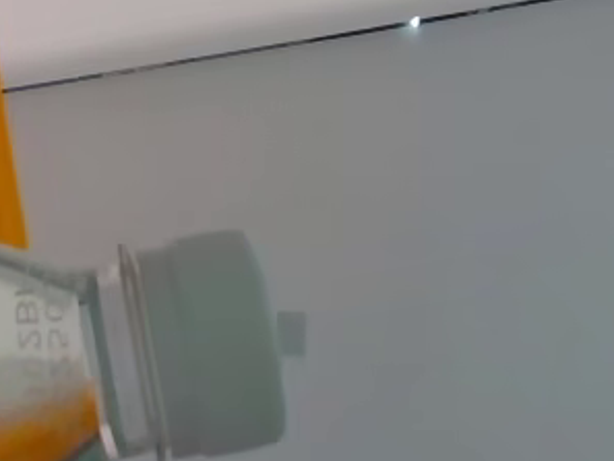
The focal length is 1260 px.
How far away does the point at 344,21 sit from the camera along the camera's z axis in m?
0.885

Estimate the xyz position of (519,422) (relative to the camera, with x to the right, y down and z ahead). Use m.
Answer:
(0.143, 0.130, 0.859)

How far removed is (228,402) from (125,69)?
2.402 ft

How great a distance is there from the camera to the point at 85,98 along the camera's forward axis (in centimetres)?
87.8

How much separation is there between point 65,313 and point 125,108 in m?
0.725

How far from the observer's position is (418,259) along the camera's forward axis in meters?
0.877

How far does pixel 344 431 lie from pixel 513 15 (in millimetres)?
321

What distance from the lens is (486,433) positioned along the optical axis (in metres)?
0.854

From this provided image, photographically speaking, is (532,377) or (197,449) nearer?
(197,449)

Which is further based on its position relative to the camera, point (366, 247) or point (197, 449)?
point (366, 247)

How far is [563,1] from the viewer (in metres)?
0.932

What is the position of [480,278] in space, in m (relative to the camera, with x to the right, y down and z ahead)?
(0.119, 0.033, 0.879)

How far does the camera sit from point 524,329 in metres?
0.874

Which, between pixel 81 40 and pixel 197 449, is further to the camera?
pixel 81 40

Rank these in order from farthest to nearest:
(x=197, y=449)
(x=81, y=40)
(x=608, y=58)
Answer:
(x=608, y=58) > (x=81, y=40) > (x=197, y=449)

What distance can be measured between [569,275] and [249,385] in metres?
0.741

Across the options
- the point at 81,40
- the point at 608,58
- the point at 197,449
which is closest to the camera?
the point at 197,449

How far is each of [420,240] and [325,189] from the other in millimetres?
75

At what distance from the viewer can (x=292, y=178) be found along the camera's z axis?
881mm

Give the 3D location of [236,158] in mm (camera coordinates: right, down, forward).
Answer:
(-49, -51, 880)

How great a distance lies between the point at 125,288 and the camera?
0.556ft

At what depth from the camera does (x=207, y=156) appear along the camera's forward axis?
879 millimetres

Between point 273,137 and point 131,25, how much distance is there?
5.20 inches
